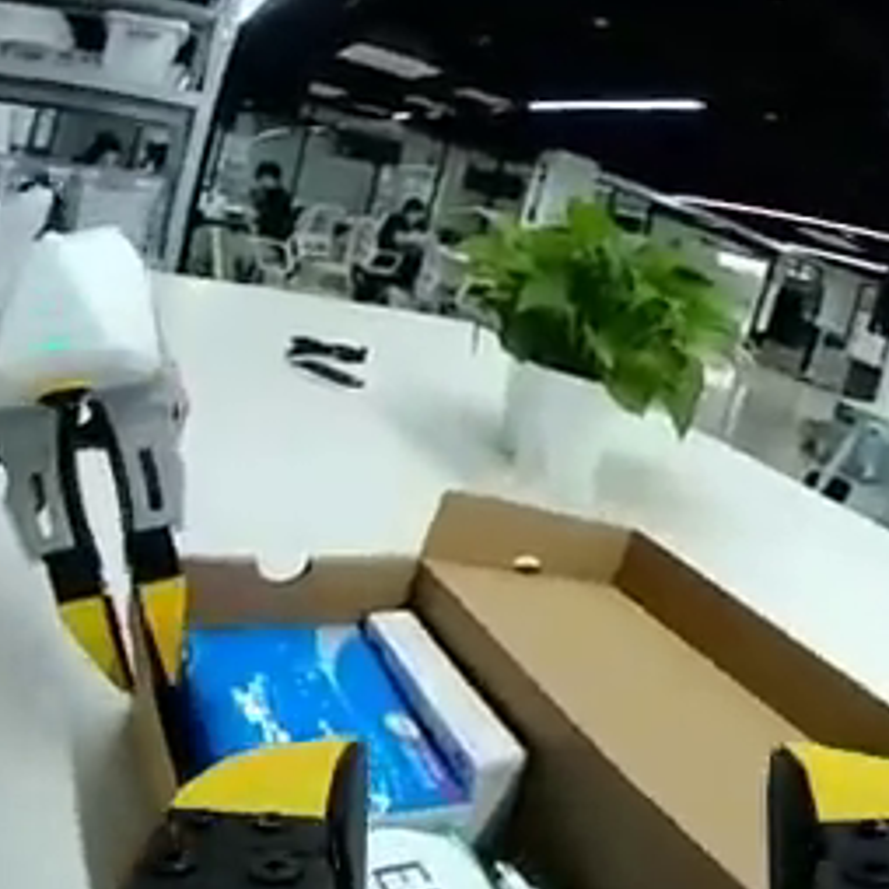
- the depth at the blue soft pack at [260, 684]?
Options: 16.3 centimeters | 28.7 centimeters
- 28.7 centimeters
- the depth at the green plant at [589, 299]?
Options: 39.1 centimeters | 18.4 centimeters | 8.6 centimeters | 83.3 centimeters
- 83.3 centimeters
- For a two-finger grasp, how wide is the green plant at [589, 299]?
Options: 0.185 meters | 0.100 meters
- 0.185 meters
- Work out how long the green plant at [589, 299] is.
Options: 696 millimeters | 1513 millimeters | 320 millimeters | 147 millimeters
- 320 millimeters
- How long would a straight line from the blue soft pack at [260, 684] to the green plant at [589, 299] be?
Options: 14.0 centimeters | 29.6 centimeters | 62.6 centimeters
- 62.6 centimeters
